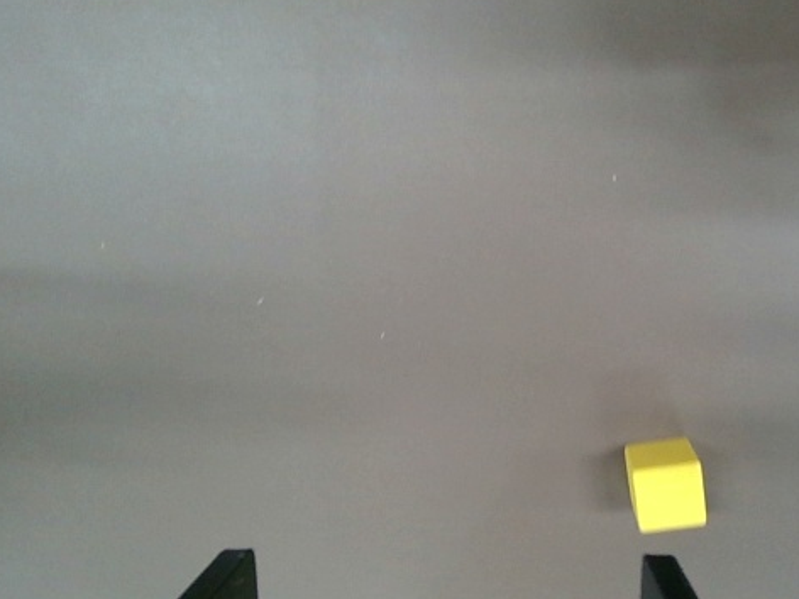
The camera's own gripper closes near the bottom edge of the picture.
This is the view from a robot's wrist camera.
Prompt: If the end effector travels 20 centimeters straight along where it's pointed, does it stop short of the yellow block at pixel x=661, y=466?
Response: Yes

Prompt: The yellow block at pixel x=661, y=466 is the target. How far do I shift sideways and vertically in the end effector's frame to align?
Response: 5.1 inches right, then 2.8 inches down

